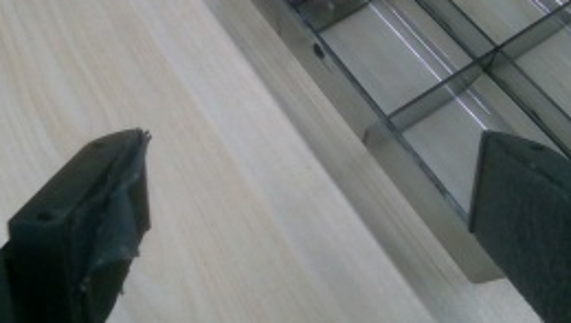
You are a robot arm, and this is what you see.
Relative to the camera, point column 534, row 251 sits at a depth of 8.5cm.
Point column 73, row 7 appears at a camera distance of 22.6cm.
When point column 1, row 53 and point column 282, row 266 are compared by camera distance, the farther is point column 1, row 53.
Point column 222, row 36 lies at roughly 21.6cm from the camera.
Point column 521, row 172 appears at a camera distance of 8.7cm.
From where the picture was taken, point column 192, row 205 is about 18.9cm away.
